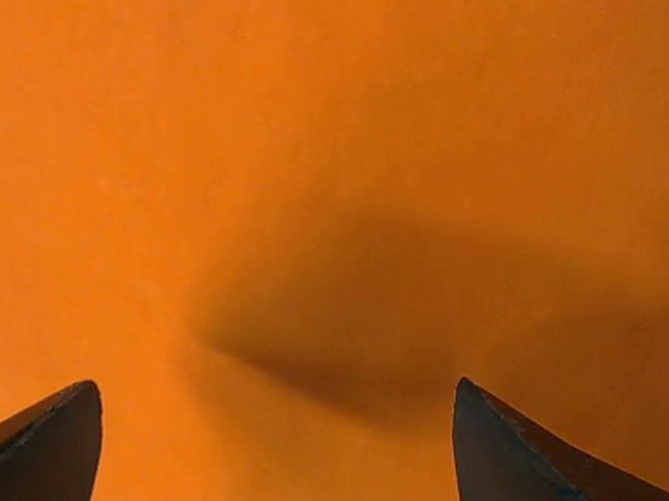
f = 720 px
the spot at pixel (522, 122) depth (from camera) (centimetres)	13.5
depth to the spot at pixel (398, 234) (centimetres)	15.0
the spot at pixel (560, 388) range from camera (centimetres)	15.1
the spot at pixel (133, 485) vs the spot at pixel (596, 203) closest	spot at pixel (596, 203)
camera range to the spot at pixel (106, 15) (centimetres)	15.0
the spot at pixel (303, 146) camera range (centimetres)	14.9
